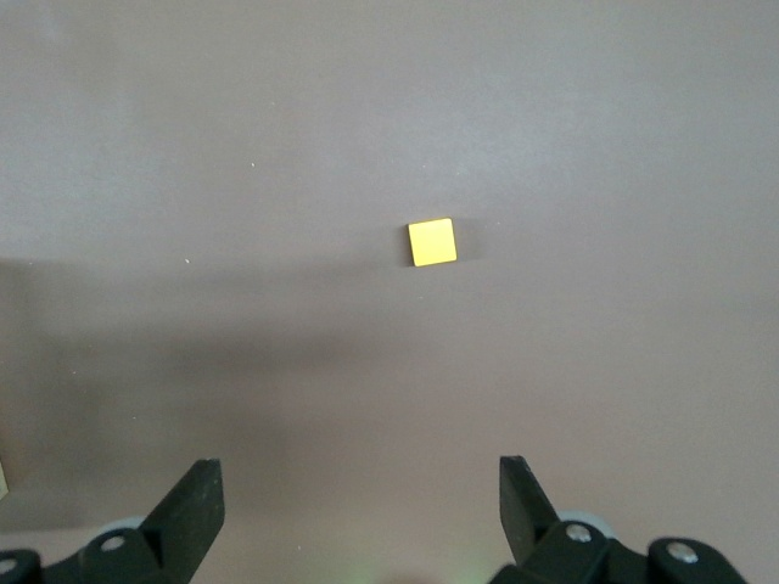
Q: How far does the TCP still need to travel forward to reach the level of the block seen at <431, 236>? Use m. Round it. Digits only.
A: 0.41
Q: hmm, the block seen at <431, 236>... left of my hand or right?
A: right
